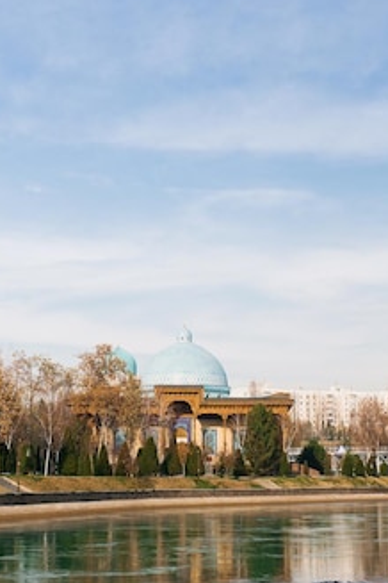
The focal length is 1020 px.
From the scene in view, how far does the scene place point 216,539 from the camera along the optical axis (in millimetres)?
42846

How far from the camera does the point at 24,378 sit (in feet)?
235

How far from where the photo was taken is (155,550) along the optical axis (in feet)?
123

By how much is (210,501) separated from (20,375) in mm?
15969

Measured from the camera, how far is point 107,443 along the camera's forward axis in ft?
258

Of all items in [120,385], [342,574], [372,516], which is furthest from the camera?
[120,385]

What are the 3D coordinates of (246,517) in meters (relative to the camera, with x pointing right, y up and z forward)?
(3.03, -13.06, 58.78)

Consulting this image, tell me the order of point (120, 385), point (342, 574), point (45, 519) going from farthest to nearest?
point (120, 385), point (45, 519), point (342, 574)

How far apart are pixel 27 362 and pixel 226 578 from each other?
146 ft

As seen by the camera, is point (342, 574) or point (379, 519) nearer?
point (342, 574)

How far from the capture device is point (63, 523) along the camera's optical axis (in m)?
51.5

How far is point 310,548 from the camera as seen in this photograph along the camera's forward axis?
39351 millimetres

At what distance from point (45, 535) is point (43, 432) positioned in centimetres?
3342

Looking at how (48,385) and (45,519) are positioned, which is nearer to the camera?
(45,519)

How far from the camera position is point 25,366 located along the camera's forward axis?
7179 centimetres

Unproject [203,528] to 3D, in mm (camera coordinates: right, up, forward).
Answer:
(472, -11475, 49301)

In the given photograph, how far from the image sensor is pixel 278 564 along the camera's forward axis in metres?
33.3

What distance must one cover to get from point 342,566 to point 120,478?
3795 centimetres

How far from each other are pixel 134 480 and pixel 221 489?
7189mm

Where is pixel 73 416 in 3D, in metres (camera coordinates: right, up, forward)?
(-9.07, -9.43, 76.83)

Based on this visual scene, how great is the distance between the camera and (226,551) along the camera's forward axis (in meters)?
37.2

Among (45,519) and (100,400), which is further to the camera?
(100,400)

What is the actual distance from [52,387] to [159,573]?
1671 inches
